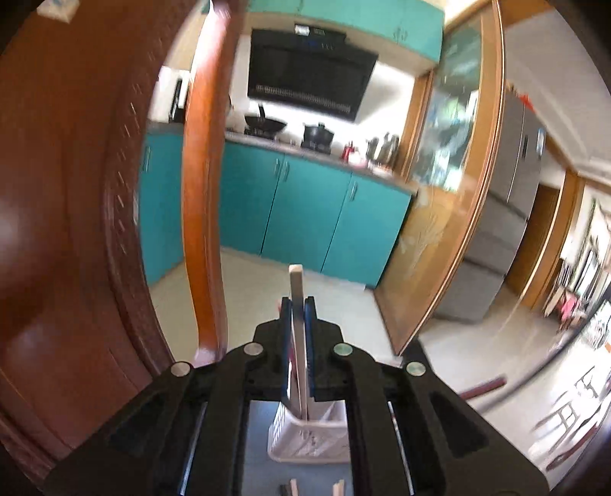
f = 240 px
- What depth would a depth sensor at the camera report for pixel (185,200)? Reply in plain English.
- I'd say 0.193 m.
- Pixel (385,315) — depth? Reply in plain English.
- About 1.321 m.
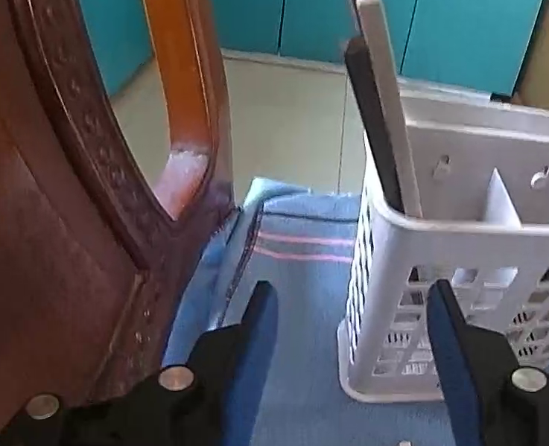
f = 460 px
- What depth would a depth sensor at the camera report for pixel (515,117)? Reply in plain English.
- I'd say 0.202 m.
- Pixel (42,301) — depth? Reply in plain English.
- About 0.134 m.
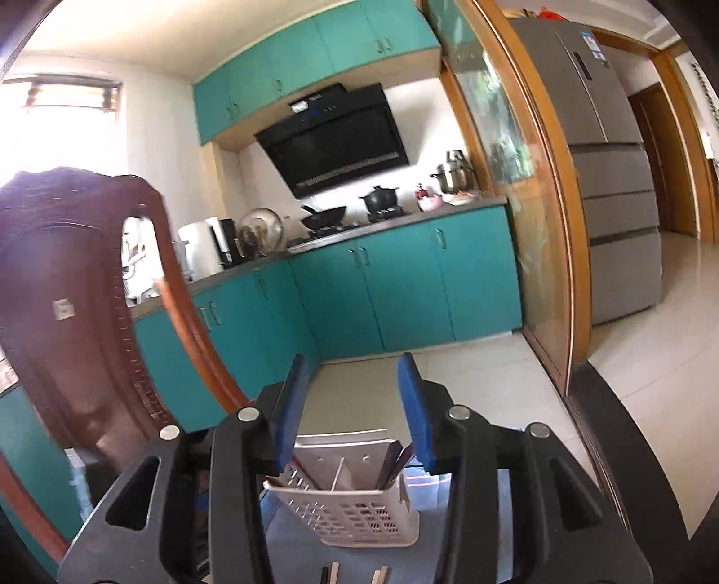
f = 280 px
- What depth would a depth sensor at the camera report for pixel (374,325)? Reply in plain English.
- I'd say 1.586 m.
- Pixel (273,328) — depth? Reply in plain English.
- About 1.327 m.
